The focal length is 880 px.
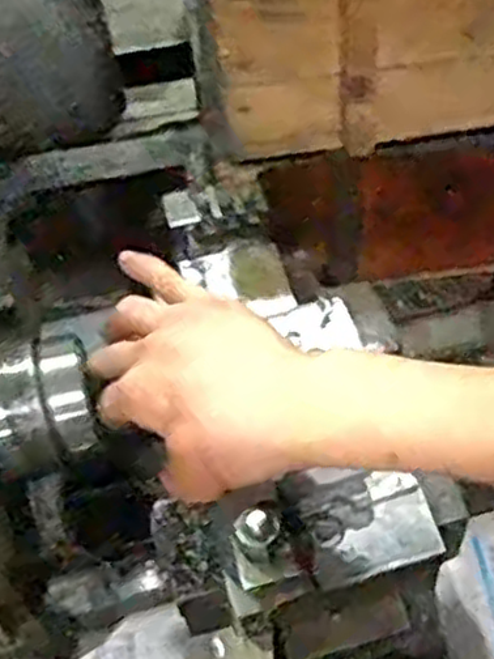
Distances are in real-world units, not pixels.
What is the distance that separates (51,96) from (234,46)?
18.1cm

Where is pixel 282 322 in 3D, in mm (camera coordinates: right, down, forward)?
(23, -4, 533)

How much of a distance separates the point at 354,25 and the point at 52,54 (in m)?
0.24

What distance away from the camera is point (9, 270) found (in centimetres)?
75.8

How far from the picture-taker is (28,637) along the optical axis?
51.5 centimetres

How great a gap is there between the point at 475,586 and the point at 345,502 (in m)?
0.20

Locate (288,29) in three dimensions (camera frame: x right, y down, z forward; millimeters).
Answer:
(28, -189, 578)

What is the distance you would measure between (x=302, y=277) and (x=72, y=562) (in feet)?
0.83

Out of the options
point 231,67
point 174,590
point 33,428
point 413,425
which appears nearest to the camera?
point 413,425

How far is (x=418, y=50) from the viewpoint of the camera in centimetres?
59.2

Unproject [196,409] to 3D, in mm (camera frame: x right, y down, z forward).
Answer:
(-21, 36, 393)

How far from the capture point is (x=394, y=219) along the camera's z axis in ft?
2.38

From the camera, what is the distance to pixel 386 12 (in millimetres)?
567

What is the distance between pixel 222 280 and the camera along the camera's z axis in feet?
1.98

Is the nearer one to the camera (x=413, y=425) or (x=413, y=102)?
(x=413, y=425)

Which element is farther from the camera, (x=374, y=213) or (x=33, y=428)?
(x=374, y=213)

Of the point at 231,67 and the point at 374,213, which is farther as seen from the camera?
the point at 374,213

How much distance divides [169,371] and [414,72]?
1.058 ft

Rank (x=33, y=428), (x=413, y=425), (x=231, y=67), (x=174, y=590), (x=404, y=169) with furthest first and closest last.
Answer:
(x=404, y=169) → (x=231, y=67) → (x=174, y=590) → (x=33, y=428) → (x=413, y=425)

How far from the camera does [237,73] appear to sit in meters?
0.60

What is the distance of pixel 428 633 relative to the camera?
0.46 metres

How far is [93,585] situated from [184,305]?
203mm

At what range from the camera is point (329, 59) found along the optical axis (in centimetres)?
59.5
